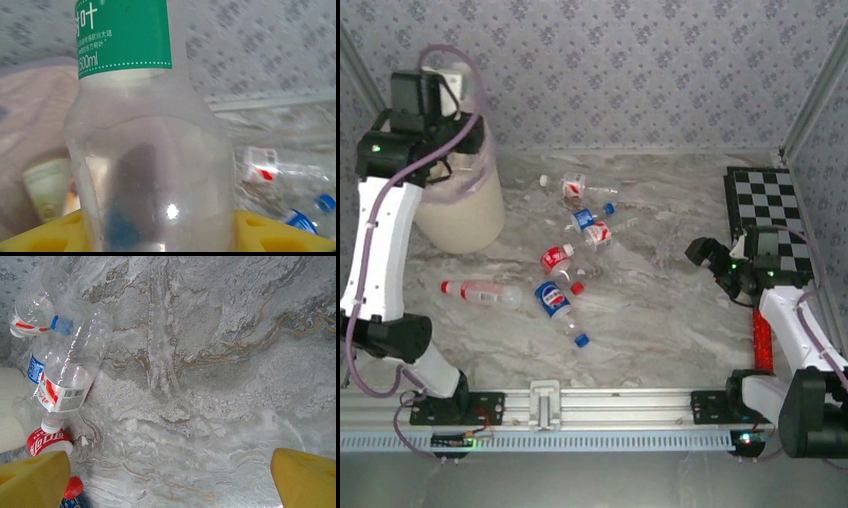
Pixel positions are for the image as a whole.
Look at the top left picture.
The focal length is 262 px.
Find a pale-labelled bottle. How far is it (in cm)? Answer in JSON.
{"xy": [48, 189], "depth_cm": 36.1}
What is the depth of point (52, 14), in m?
0.407
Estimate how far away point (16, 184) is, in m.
0.369
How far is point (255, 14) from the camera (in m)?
0.436
